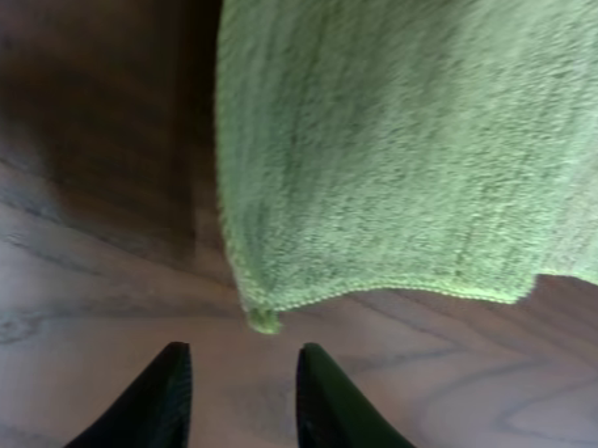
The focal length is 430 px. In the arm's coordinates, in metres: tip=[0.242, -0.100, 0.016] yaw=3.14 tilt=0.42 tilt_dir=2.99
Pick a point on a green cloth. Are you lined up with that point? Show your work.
Green cloth: pixel (437, 100)
Spot straight below the gripper: (189, 279)
Offset right in the picture ≈ 0.071 m
Offset up in the picture ≈ 0.046 m
Picture right, in the arm's axes = (cos(yaw), sin(yaw)) = (cos(3.14), sin(3.14)) = (-1.000, 0.002)
Picture up, in the arm's axes = (-sin(yaw), cos(yaw)) = (-0.002, -1.000)
Move = offset right × picture right + offset up × picture up = 0.071 × (-1.000, 0.002) + 0.046 × (-0.002, -1.000) = (-0.071, -0.046) m
Goal = tip + move = (0.242, -0.100) + (-0.071, -0.046) = (0.171, -0.146) m
Length of the move = √((-0.071)² + (-0.046)²) = 0.085 m
Lined up (within 0.02 m)? 0.085 ≥ 0.02, so no
